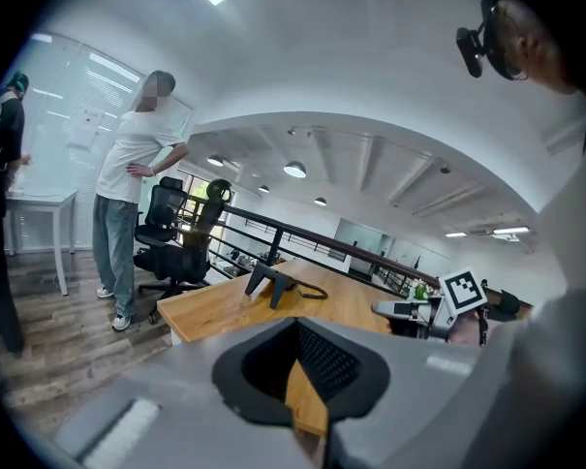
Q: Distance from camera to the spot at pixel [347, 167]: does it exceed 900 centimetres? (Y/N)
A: N
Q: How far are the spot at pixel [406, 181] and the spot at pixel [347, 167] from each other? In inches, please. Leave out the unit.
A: 74.2
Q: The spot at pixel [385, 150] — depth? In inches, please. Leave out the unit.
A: 119.8
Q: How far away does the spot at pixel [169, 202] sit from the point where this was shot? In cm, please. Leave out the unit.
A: 165.4
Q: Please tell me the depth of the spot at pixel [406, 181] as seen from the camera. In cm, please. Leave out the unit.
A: 363.7
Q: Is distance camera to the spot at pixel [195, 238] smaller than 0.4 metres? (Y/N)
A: N
